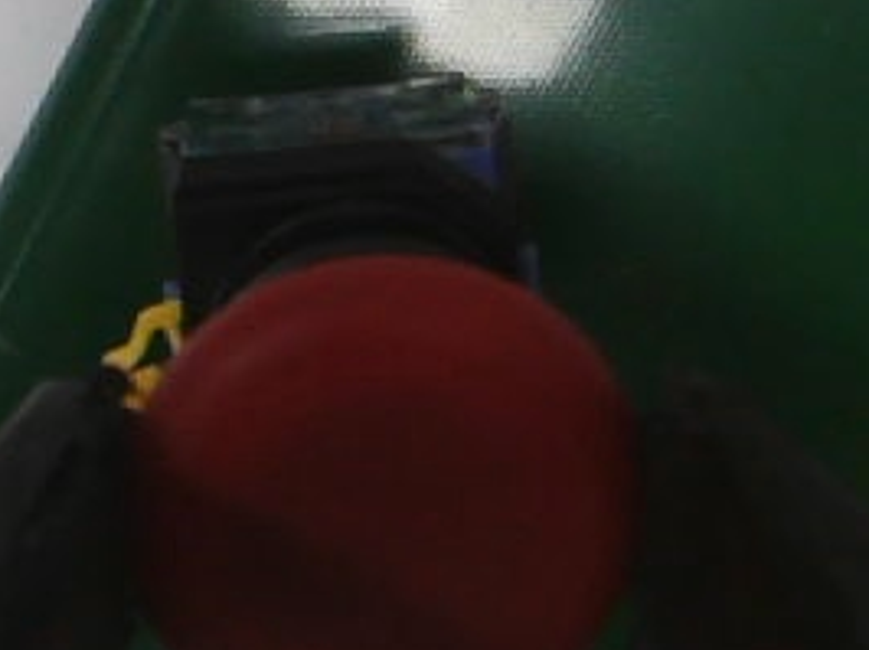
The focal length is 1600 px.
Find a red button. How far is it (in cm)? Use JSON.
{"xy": [390, 445], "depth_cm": 11.8}
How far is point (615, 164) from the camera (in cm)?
21.3
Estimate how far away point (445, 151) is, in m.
0.152
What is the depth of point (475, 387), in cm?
11.8
